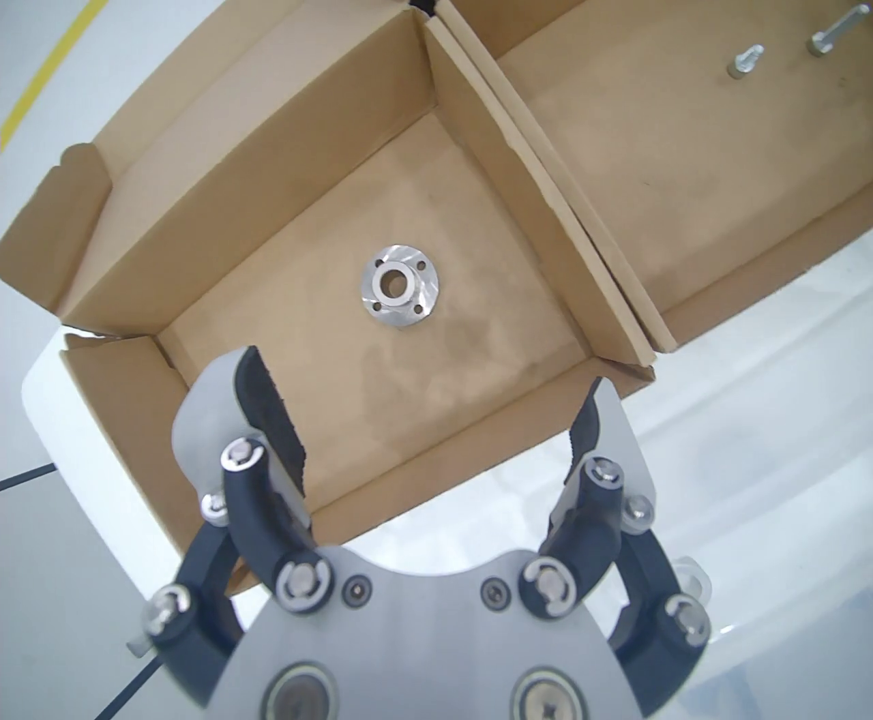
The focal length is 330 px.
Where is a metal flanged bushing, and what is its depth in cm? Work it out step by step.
Pixel: (398, 283)
Edge pixels: (390, 324), (410, 247)
Apparent size = sqrt((410 - 390)^2 + (324 - 247)^2) = 80 px
True size ≈ 5.4 cm
Depth = focal length * true size / apparent size = 330 * 5.4 / 80 = 22.3 cm
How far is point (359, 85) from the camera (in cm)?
18.0
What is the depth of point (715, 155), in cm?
19.1
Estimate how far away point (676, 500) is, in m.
0.220
